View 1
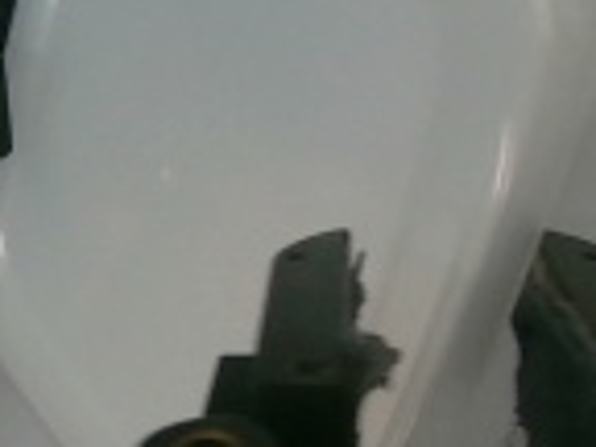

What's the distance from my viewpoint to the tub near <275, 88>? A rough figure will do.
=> approx. 138 mm
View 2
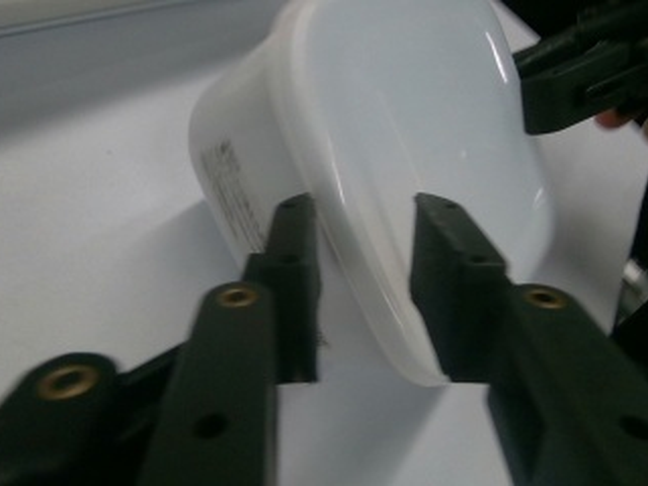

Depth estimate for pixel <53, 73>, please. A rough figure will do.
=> approx. 182 mm
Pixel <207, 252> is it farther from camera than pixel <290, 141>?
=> yep
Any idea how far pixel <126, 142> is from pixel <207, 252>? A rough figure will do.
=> approx. 57 mm
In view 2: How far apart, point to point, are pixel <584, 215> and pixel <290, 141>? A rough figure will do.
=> approx. 294 mm
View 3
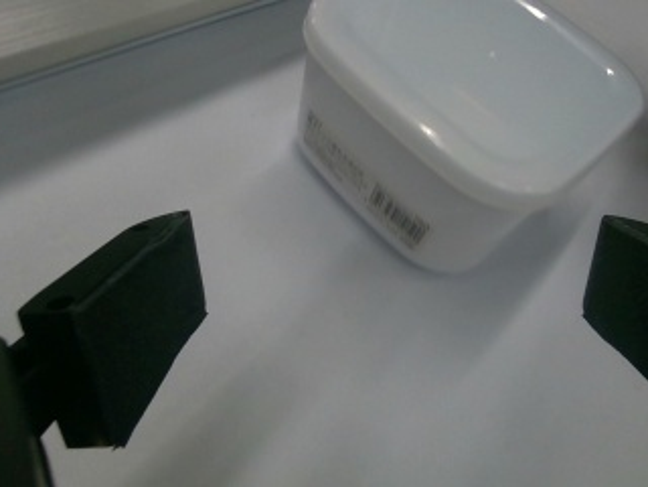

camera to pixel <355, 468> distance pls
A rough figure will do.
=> approx. 138 mm
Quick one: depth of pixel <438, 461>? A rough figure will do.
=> approx. 144 mm
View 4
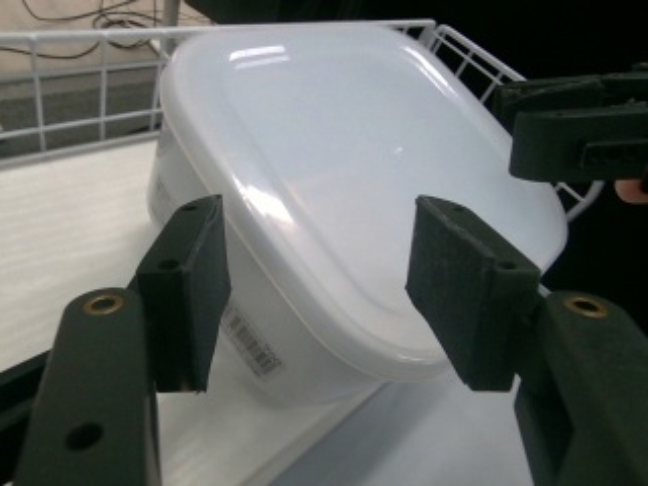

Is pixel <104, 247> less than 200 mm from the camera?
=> nope
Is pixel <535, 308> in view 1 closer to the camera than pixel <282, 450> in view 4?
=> yep
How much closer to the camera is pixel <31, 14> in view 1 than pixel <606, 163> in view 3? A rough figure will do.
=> 62 mm
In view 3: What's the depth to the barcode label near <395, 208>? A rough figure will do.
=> approx. 166 mm
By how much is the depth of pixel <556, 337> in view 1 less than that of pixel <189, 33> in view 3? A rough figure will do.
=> 153 mm
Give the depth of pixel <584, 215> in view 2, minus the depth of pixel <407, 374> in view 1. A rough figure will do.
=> 220 mm
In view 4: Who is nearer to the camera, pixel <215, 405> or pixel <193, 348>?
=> pixel <193, 348>
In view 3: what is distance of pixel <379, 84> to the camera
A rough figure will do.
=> approx. 139 mm
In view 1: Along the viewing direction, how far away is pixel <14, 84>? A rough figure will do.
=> approx. 193 mm
